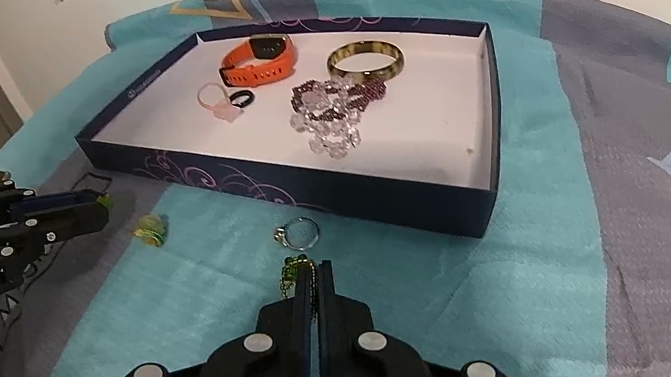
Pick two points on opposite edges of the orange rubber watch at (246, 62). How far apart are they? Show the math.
Actual size ≈ 6.6 cm
Opposite edges: (219, 70), (295, 50)
Size in pixels = √((295 - 219)² + (70 - 50)²) = 79 px
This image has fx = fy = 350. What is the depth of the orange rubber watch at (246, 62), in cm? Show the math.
Distance from the camera = focal length × actual size / size in pixels = 350 × 6.6 / 79 = 29.2 cm
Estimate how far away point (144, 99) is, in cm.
29.7
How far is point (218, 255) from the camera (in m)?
0.172
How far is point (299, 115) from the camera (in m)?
0.237
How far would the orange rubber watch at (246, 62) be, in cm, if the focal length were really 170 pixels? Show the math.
Distance from the camera = focal length × actual size / size in pixels = 170 × 6.6 / 79 = 14.2 cm
